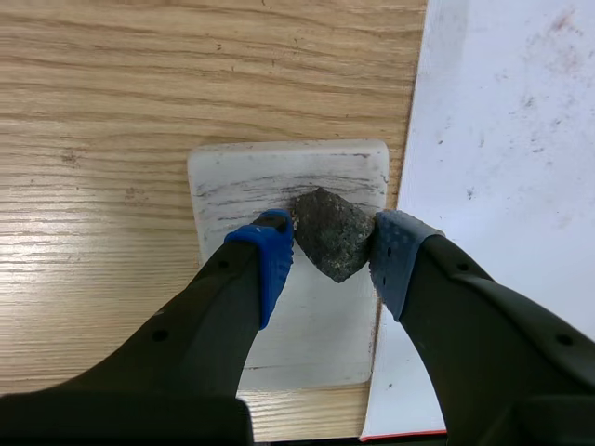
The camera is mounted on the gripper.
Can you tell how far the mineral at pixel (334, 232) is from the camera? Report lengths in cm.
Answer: Approximately 12.9 cm.
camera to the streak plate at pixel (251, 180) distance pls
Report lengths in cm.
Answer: About 11.3 cm.
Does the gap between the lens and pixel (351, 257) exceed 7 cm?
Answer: yes
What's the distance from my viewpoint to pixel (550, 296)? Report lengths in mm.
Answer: Estimated at 157 mm.
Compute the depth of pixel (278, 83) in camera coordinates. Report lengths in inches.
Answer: Roughly 4.4 in from the viewpoint.
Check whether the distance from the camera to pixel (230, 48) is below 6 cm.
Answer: no
